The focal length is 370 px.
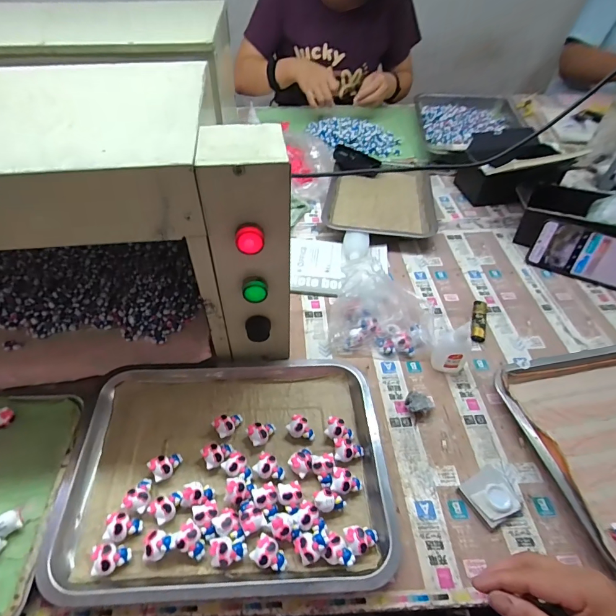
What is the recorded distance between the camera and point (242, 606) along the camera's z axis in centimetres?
31.7

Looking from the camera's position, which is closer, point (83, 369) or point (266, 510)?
point (266, 510)

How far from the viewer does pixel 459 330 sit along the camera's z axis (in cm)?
47.9

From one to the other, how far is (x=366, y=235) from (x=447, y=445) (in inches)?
15.09

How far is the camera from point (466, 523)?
1.251ft

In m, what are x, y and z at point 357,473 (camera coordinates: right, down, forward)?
(0.056, 0.193, 0.411)

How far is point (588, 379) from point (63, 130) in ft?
2.175

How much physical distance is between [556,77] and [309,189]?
0.877 m

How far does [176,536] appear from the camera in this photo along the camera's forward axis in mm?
337

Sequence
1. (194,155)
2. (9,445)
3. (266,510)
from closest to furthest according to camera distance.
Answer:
(194,155), (266,510), (9,445)

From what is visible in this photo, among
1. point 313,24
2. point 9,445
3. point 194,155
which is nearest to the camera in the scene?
point 194,155

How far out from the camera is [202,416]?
0.449m

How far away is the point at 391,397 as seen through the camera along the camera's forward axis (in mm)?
489

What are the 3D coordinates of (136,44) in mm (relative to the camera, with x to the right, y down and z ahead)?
(-248, -372, 556)

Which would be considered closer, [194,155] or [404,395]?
[194,155]

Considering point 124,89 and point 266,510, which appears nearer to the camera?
point 266,510

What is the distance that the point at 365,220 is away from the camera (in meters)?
0.729

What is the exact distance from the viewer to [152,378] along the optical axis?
0.472m

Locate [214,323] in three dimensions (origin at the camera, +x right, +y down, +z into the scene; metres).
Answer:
(-0.118, 0.022, 0.454)

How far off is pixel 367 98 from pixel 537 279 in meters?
0.622

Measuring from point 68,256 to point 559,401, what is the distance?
744mm

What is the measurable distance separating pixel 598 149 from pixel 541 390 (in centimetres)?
53.8

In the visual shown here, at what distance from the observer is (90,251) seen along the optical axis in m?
0.595
